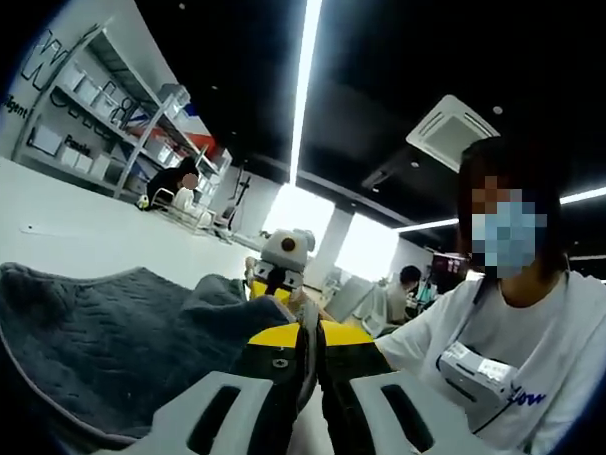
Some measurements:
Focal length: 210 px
Measured from the camera, the point at [171, 244] is 0.7 metres away.
The estimated distance from the point at [342, 81] to the point at [257, 182] is 4.7 metres.
Along the camera's viewing axis, the point at [342, 81] is 2.0 metres out.
Measured from the camera, the farther of the point at [354, 100] and the point at [310, 223] is the point at [310, 223].
In this image, the depth of the point at [312, 129] is roughly 3.3 metres.
